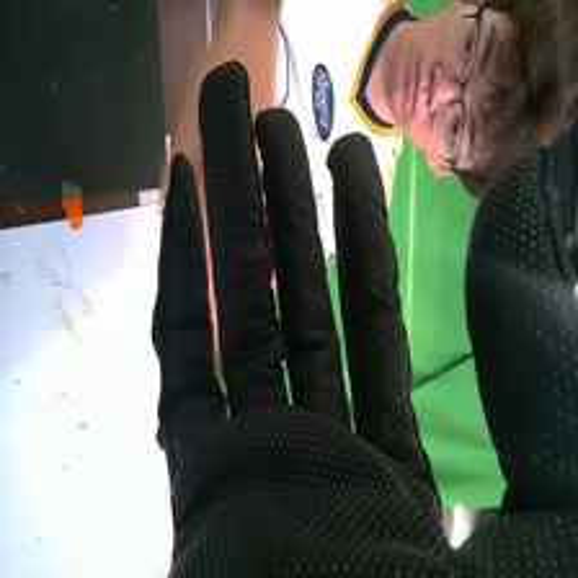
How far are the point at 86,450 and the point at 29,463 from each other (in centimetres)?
3.6

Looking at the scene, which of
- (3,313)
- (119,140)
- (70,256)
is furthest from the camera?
(119,140)

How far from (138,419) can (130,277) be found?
0.227 feet

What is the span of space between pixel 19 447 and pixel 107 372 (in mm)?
60

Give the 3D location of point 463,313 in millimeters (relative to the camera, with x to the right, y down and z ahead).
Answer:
(698, 61, 1181)

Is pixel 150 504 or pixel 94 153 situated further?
pixel 150 504

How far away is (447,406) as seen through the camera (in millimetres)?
1208

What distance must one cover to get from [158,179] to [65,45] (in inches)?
4.05

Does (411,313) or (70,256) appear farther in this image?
(411,313)

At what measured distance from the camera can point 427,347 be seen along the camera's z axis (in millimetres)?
1212

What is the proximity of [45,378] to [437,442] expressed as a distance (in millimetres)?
1345

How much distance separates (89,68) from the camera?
0.671ft

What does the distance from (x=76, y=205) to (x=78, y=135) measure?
27 millimetres

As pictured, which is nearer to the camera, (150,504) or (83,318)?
(83,318)

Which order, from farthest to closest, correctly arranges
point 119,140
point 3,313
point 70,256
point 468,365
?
point 468,365 → point 119,140 → point 70,256 → point 3,313

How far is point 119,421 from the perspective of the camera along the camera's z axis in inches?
9.06

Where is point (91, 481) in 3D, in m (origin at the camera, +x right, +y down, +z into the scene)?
(-0.141, 0.077, 0.203)

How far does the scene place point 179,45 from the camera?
322 millimetres

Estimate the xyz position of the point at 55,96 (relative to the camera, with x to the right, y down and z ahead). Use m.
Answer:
(-0.148, -0.067, 0.180)

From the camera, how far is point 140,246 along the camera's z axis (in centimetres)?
25.8

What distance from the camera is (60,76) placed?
0.604ft

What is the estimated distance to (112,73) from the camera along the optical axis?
226mm

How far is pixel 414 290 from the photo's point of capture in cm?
120.8
